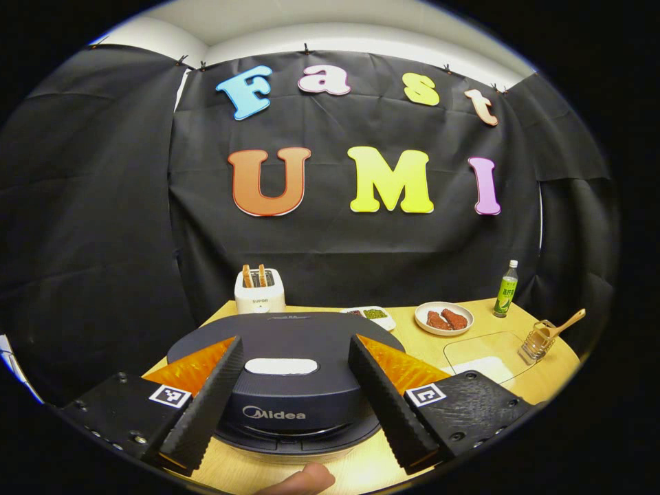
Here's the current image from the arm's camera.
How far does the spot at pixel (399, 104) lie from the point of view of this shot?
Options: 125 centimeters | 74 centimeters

74 centimeters

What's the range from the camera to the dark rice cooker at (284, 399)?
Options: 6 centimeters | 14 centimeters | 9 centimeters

9 centimeters

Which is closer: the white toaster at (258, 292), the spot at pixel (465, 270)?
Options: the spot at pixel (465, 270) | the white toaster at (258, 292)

the white toaster at (258, 292)

